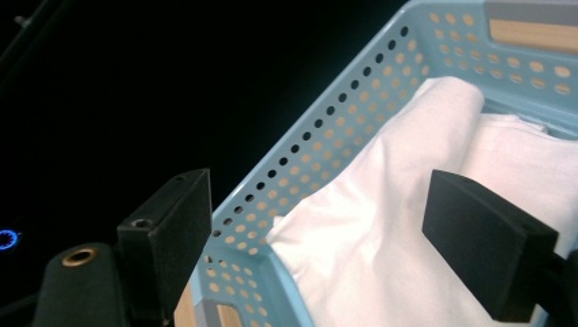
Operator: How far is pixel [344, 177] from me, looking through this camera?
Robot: 26 centimetres.
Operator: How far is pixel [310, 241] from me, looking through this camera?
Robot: 26 centimetres.
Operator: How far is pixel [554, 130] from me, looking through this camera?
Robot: 20 centimetres.
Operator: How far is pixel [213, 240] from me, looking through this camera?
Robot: 27 centimetres.
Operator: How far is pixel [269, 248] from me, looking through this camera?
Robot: 30 centimetres.
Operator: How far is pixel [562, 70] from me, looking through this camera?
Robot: 18 centimetres.
